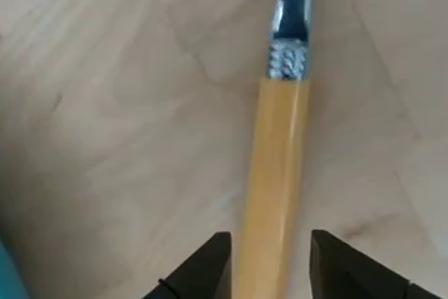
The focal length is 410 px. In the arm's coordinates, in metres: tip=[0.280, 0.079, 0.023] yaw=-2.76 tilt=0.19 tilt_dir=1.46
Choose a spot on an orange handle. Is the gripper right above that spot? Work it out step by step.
Orange handle: at (274, 180)
Spot straight below the gripper: (271, 195)
Offset right in the picture ≈ 0.001 m
Offset up in the picture ≈ 0.006 m
Picture right, in the arm's axes = (cos(yaw), sin(yaw)) = (cos(-2.76), sin(-2.76)) = (-0.928, -0.372)
Picture up, in the arm's axes = (-sin(yaw), cos(yaw)) = (0.372, -0.928)
Move = offset right × picture right + offset up × picture up = 0.001 × (-0.928, -0.372) + 0.006 × (0.372, -0.928) = (0.001, -0.006) m
Target = tip + move = (0.280, 0.079) + (0.001, -0.006) = (0.281, 0.073) m
Distance to move = √(0.001² + (-0.006)²) = 0.006 m
Lined up (within 0.02 m)? 0.006 < 0.02, so yes
